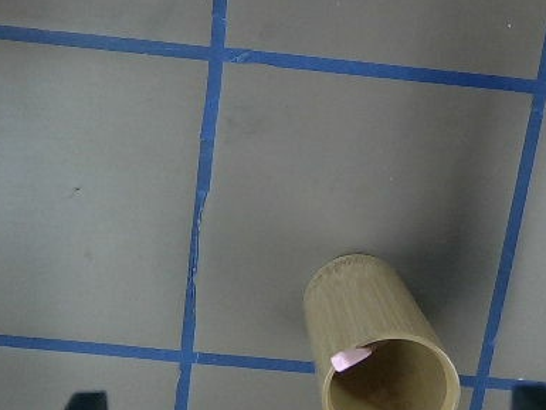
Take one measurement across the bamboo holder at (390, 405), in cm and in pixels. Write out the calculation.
Physical size ≈ 7.7 cm
Edge pixels: (321, 387), (428, 323)
Apparent size = √((428 - 321)² + (387 - 323)²) = 125 px
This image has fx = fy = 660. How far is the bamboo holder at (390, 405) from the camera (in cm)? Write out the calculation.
Depth = focal length · physical size / apparent size = 660 · 7.7 / 125 = 40.7 cm
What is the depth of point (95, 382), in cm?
52.5
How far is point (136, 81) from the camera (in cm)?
47.3
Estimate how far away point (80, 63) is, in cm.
46.9
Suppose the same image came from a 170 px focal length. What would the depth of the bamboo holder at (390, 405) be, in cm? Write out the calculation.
Depth = focal length · physical size / apparent size = 170 · 7.7 / 125 = 10.5 cm
